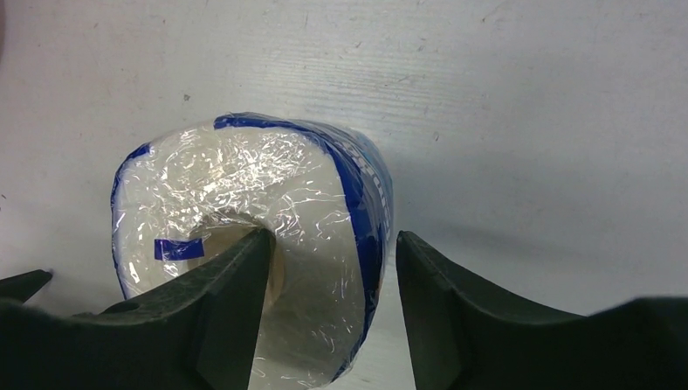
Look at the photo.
From the camera, how far is point <189, 152>? Reply in plain English.
Answer: In camera coordinates, point <189, 152> has a depth of 13 cm.
please estimate depth for point <109, 133>
Reply in plain English.
Answer: The z-distance from the camera to point <109, 133> is 27 cm.
distance point <533, 240> and point <478, 164>
Reply in plain English.
Answer: Point <533, 240> and point <478, 164> sit about 5 cm from each other.
How far away does point <470, 78> sit from the point where this was shot? Reply in plain English.
Answer: The range from the camera to point <470, 78> is 21 cm.
how far away is point <347, 3> from point <109, 133>
Reply in plain English.
Answer: The actual distance between point <109, 133> and point <347, 3> is close to 19 cm.
Please determine how far apart point <470, 78> and point <189, 152> are. Reply in plain English.
Answer: Point <470, 78> and point <189, 152> are 16 cm apart.
Give me the depth of point <142, 149>. Reply in plain English.
Answer: Seen from the camera, point <142, 149> lies at a depth of 14 cm.
